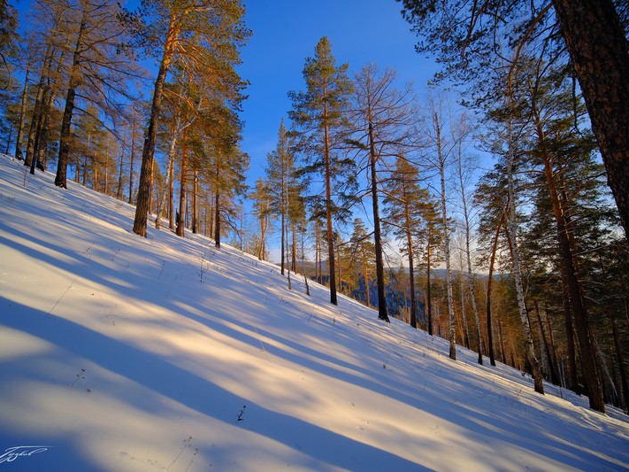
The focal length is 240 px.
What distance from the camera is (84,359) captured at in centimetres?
217

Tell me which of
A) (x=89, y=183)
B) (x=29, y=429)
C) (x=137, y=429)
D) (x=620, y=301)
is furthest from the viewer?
(x=89, y=183)

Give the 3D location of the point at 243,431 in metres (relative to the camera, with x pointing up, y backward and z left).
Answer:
(-1.81, -2.18, 0.68)

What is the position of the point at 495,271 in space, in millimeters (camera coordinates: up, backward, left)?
(-2147, -15317, -10696)

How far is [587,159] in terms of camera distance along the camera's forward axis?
9759mm

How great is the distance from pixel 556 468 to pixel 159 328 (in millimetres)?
5814

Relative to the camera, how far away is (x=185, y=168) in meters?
14.8

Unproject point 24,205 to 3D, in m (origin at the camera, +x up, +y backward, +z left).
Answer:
(0.78, -5.59, 7.43)

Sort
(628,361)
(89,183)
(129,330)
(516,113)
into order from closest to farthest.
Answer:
(129,330) → (516,113) → (628,361) → (89,183)

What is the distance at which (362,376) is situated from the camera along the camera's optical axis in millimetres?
4248

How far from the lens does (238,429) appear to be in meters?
2.17

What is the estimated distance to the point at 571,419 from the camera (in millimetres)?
6511

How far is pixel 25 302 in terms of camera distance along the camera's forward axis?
2546 millimetres

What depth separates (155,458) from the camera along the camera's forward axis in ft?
5.38

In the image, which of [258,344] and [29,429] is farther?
[258,344]

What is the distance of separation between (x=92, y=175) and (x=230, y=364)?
39.3m

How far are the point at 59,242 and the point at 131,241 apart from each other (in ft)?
6.72

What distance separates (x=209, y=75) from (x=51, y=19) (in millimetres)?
9401

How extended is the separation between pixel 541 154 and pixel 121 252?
14.5 metres

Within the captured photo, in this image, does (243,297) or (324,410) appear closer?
(324,410)

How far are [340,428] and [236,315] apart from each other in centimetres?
272

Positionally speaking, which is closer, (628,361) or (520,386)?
(520,386)

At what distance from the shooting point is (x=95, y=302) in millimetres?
3092
